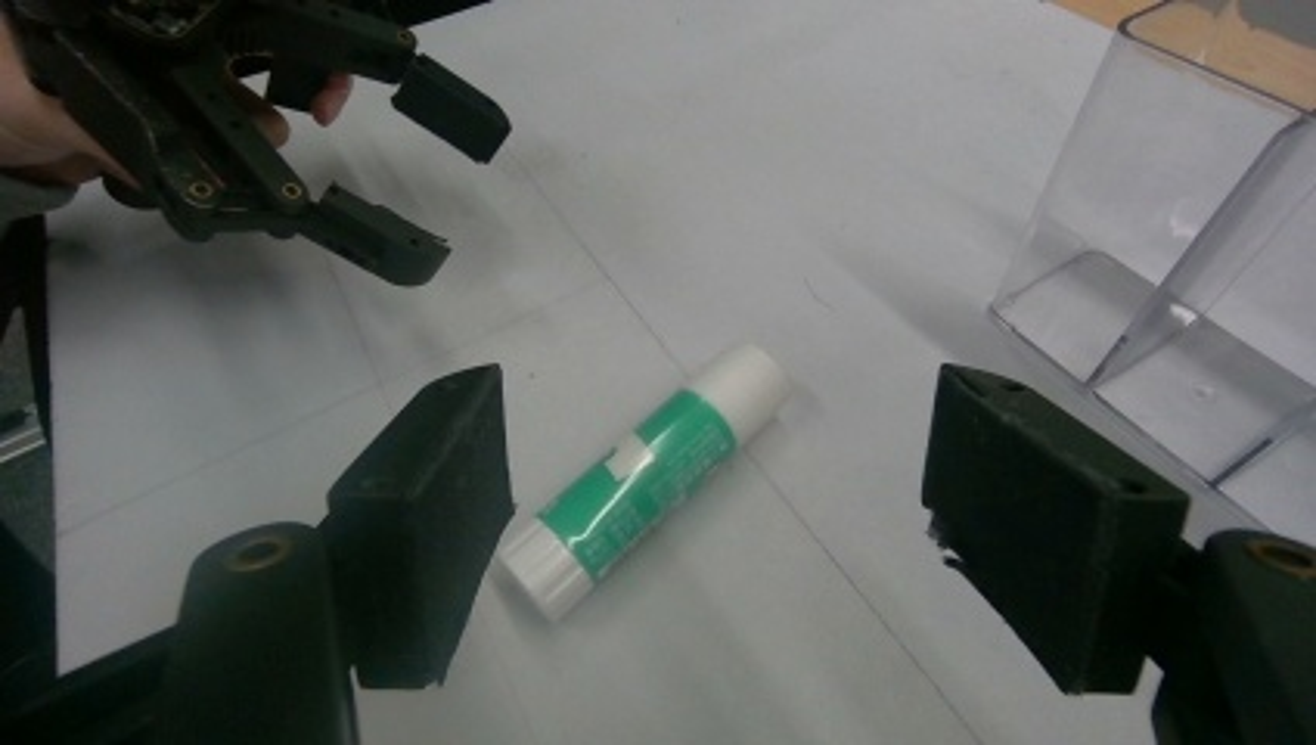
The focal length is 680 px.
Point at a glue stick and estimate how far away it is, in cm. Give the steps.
Location: (622, 495)
Edge pixels: (525, 588), (768, 358)
Apparent size = sqrt((768 - 525)^2 + (588 - 358)^2) = 335 px
Actual size ≈ 9.4 cm
Distance = focal length * actual size / apparent size = 680 * 9.4 / 335 = 19.1 cm
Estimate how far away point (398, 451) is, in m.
0.077
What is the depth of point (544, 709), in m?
0.169
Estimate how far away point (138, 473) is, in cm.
21.9
